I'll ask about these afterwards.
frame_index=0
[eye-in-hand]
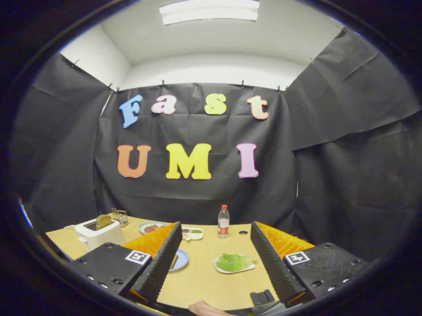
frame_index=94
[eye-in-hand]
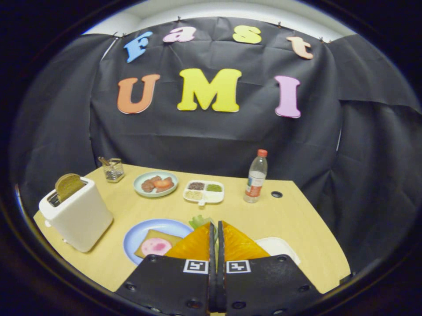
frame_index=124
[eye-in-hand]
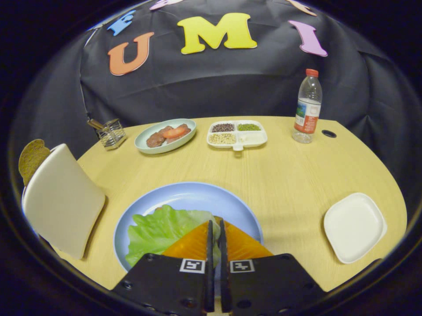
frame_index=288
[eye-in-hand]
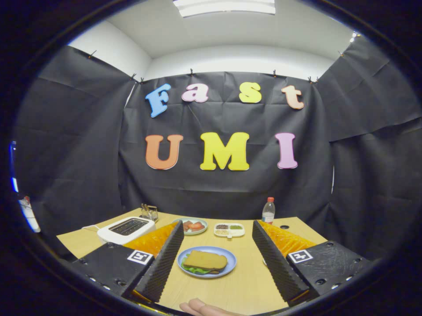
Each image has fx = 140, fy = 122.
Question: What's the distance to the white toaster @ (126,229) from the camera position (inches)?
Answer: 12.2 in

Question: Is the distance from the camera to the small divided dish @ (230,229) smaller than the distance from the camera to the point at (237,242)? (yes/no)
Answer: no

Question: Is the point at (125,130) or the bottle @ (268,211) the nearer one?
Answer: the bottle @ (268,211)

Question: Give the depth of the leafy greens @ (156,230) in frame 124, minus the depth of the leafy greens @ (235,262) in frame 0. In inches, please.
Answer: -10.4 in

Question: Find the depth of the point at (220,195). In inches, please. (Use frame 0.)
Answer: 42.3 in

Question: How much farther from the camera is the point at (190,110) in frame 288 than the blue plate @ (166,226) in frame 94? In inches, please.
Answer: 29.5 in

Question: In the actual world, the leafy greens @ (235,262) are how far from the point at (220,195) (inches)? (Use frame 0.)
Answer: 26.9 in

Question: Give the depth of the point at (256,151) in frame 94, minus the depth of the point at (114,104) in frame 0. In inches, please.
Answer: -11.6 in

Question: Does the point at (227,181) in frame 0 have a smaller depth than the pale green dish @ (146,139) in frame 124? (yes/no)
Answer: no

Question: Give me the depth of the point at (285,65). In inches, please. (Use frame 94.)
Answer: 23.8 in

